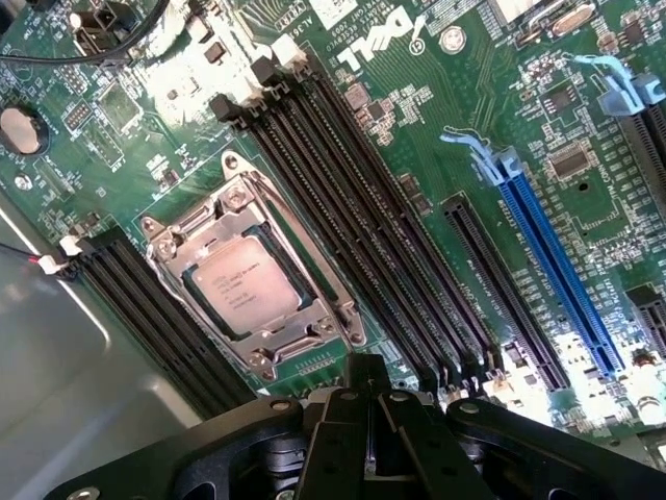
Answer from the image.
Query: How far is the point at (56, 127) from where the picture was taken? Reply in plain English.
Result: The picture puts the point at (56, 127) at a depth of 185 mm.
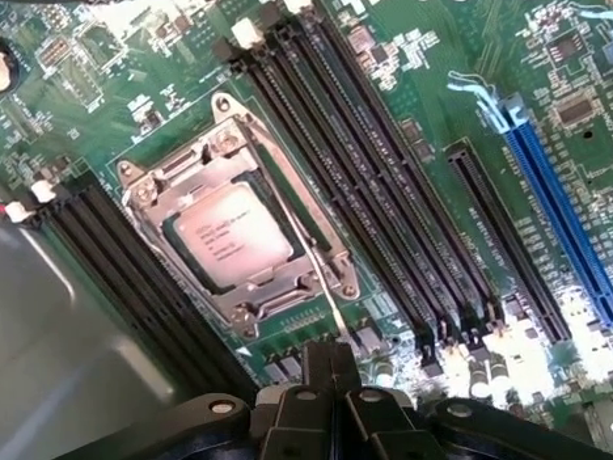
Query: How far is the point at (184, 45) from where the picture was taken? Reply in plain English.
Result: The picture puts the point at (184, 45) at a depth of 193 mm.
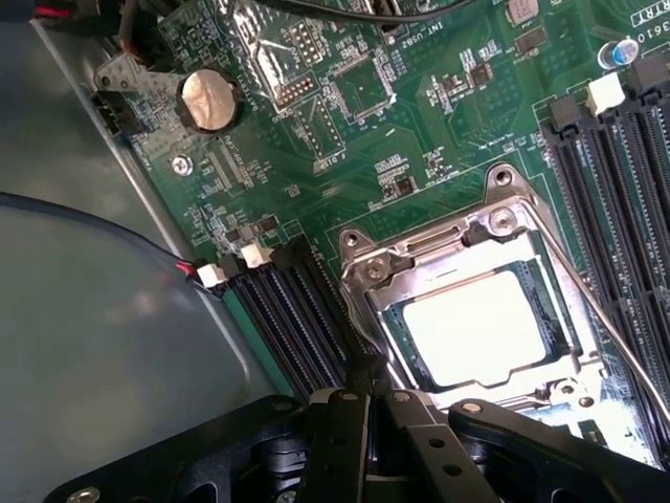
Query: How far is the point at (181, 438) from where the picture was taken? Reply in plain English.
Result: The picture puts the point at (181, 438) at a depth of 90 mm.
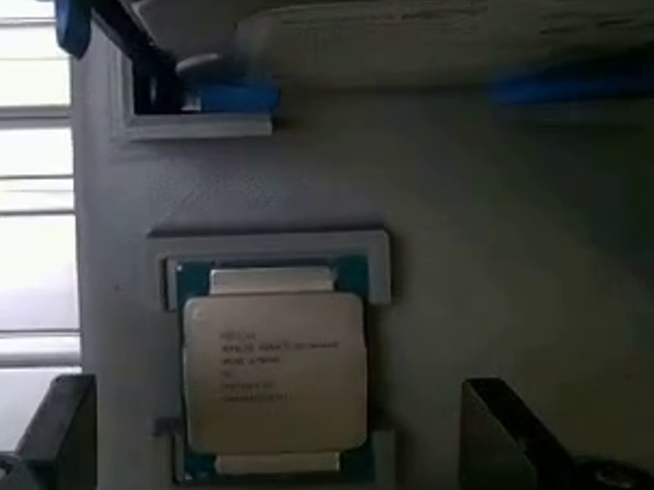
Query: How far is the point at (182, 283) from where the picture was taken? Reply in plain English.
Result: The picture puts the point at (182, 283) at a depth of 195 mm.
